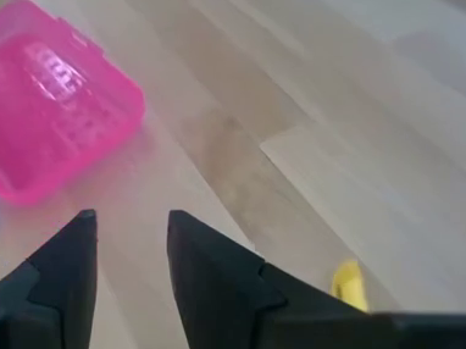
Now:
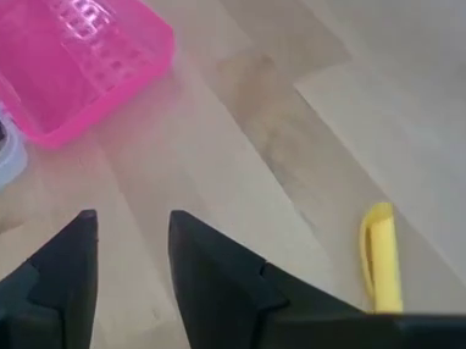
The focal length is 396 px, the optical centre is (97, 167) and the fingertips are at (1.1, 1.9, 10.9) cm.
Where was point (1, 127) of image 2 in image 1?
out of view
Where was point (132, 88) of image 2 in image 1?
[104, 147]
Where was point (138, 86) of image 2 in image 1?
[110, 144]
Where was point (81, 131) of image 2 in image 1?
[52, 188]
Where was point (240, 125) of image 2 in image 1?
[210, 183]
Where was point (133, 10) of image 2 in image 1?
[104, 73]
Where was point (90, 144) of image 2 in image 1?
[62, 202]
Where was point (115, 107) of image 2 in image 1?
[88, 166]
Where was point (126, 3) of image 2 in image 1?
[97, 66]
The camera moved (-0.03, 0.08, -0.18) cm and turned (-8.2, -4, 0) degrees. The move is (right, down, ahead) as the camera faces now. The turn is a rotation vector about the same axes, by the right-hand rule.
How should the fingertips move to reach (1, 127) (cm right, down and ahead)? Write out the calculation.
Match in image 1: out of view, so can't triangulate
Estimated depth: about 31.9 cm
Right of the camera = (x - centre x) * depth / focal length = (1 - 97) * 31.9 / 396 = -7.7 cm
Down from the camera = (y - centre y) * depth / focal length = (127 - 167) * 31.9 / 396 = -3.2 cm
Offset = (right, down, depth) - fingertips = (-7.7, -3.2, 31.9) - (1.1, 1.9, 10.9) = (-8.8, -5.1, 21.0) cm
Between the fingers? no
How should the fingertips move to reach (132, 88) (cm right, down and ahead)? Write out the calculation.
Match in image 1: (104, 147)
Lens distortion: small
Corrected for the turn = (104, 147) rotated by (8.2, 4, 0) degrees = (132, 89)
Parallax in y = 89 - 88 = 1 px, too small to triangulate
Estimated depth: about 28.5 cm
Right of the camera = (x - centre x) * depth / focal length = (132 - 97) * 28.5 / 396 = 2.5 cm
Down from the camera = (y - centre y) * depth / focal length = (88 - 167) * 28.5 / 396 = -5.7 cm
Offset = (right, down, depth) - fingertips = (2.5, -5.7, 28.5) - (1.1, 1.9, 10.9) = (1.4, -7.6, 17.6) cm
Between the fingers? no
